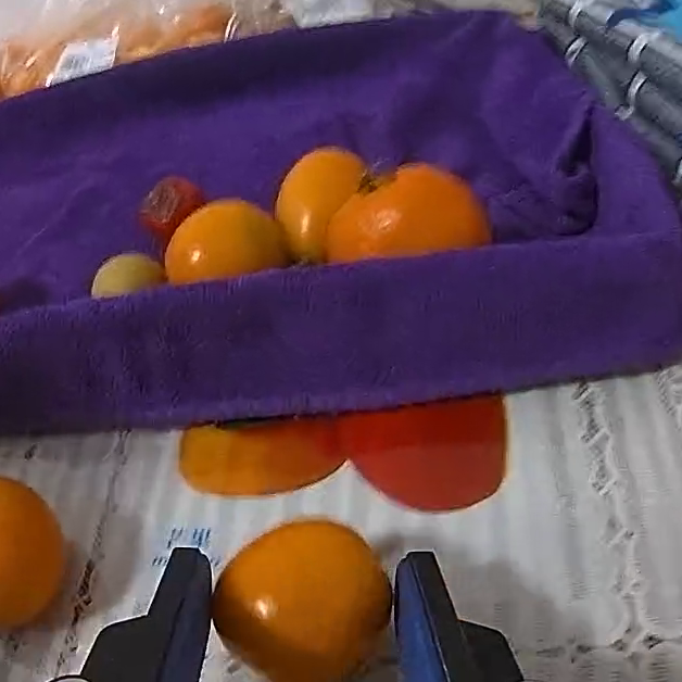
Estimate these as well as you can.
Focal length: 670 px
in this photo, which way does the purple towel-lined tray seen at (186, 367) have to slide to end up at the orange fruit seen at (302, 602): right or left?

right

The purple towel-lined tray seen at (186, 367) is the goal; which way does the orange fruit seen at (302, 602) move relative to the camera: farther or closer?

farther

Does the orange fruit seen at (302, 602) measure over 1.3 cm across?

yes

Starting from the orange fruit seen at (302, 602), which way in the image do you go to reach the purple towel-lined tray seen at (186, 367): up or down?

up

